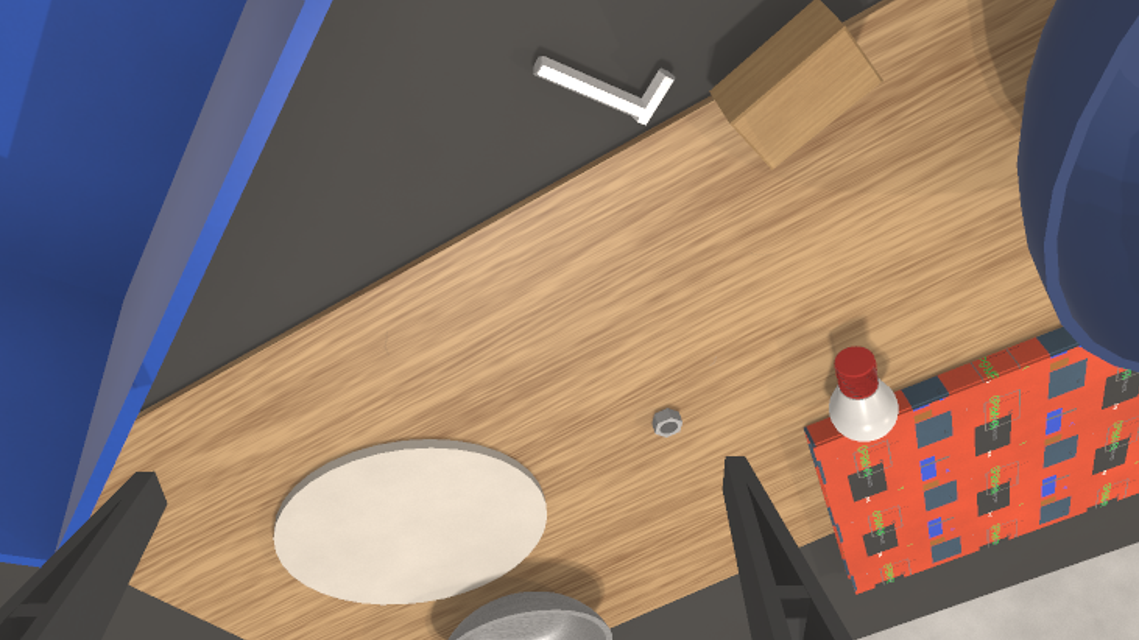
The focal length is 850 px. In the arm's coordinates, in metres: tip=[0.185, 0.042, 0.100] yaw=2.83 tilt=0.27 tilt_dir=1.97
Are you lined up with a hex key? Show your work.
Hex key: pixel (606, 91)
Where the gripper would land: (405, 133)
Gap right in the picture ≈ 0.052 m
Gap up in the picture ≈ 0.007 m
Picture right, in the arm's axes = (cos(yaw), sin(yaw)) = (cos(2.83), sin(2.83)) = (-0.952, 0.307)
Picture up, in the arm's axes = (-sin(yaw), cos(yaw)) = (-0.307, -0.952)
Move = gap right * picture right + gap up * picture up = 0.052 * (-0.952, 0.307) + 0.007 * (-0.307, -0.952) = (-0.052, 0.009) m
Goal = tip + move = (0.185, 0.042) + (-0.052, 0.009) = (0.133, 0.051) m
Length of the move = sqrt((-0.052)^2 + 0.009^2) = 0.053 m
Lined up (within 0.02 m)? 0.053 >= 0.02, so no
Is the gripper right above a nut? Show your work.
Nut: pixel (667, 422)
Where the gripper would land: (405, 133)
Gap right in the picture ≈ 0.075 m
Gap up in the picture ≈ -0.132 m
Picture right, in the arm's axes = (cos(yaw), sin(yaw)) = (cos(2.83), sin(2.83)) = (-0.952, 0.307)
Picture up, in the arm's axes = (-sin(yaw), cos(yaw)) = (-0.307, -0.952)
Move = gap right * picture right + gap up * picture up = 0.075 * (-0.952, 0.307) + (-0.132) * (-0.307, -0.952) = (-0.031, 0.149) m
Goal = tip + move = (0.185, 0.042) + (-0.031, 0.149) = (0.154, 0.191) m
Length of the move = sqrt((-0.031)^2 + 0.149^2) = 0.152 m
Lined up (within 0.02 m)? 0.152 >= 0.02, so no
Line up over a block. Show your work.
Block: pixel (795, 84)
Where the gripper would land: (405, 133)
Gap right in the picture ≈ 0.095 m
Gap up in the picture ≈ 0.012 m
Picture right, in the arm's axes = (cos(yaw), sin(yaw)) = (cos(2.83), sin(2.83)) = (-0.952, 0.307)
Picture up, in the arm's axes = (-sin(yaw), cos(yaw)) = (-0.307, -0.952)
Move = gap right * picture right + gap up * picture up = 0.095 * (-0.952, 0.307) + 0.012 * (-0.307, -0.952) = (-0.094, 0.018) m
Goal = tip + move = (0.185, 0.042) + (-0.094, 0.018) = (0.091, 0.060) m
Length of the move = sqrt((-0.094)^2 + 0.018^2) = 0.096 m
Lined up before moving (within 0.02 m)? 0.096 >= 0.02, so no
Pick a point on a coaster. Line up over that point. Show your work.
Coaster: pixel (410, 522)
Where the gripper would land: (405, 133)
Gap right in the picture ≈ -0.025 m
Gap up in the picture ≈ -0.161 m
Picture right, in the arm's axes = (cos(yaw), sin(yaw)) = (cos(2.83), sin(2.83)) = (-0.952, 0.307)
Picture up, in the arm's axes = (-sin(yaw), cos(yaw)) = (-0.307, -0.952)
Move = gap right * picture right + gap up * picture up = -0.025 * (-0.952, 0.307) + (-0.161) * (-0.307, -0.952) = (0.073, 0.146) m
Goal = tip + move = (0.185, 0.042) + (0.073, 0.146) = (0.258, 0.188) m
Length of the move = sqrt(0.073^2 + 0.146^2) = 0.163 m
Lined up before moving (within 0.02 m)? 0.163 >= 0.02, so no
